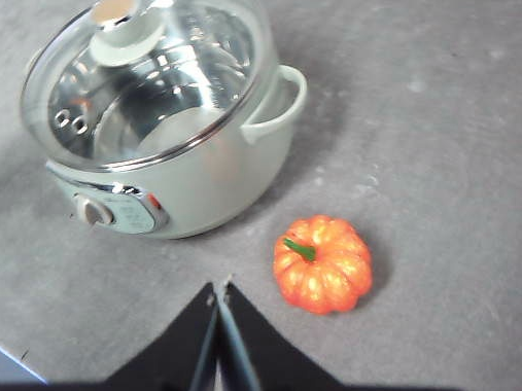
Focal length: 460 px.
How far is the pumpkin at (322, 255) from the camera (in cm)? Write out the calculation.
Actual span ≈ 8.0 cm
Edge pixels: (322, 215), (322, 314)
Apparent span = 314 − 215 = 99 px
Depth = focal length × actual span / apparent span = 460 × 8.0 / 99 = 37.2 cm
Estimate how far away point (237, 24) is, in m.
0.443
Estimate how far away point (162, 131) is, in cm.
53.9
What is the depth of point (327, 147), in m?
0.489
